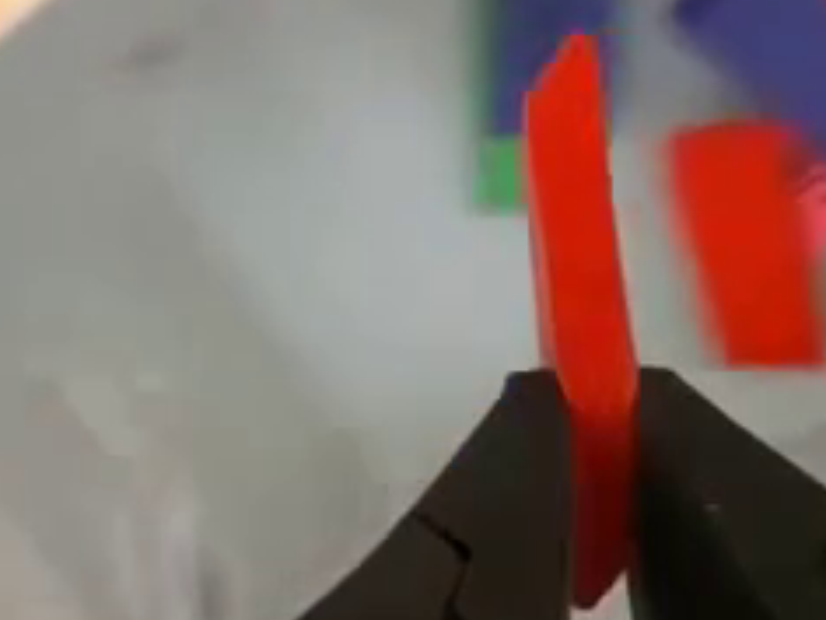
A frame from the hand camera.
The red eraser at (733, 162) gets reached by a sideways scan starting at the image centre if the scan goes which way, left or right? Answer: Right
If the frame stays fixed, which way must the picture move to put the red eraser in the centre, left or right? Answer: Left
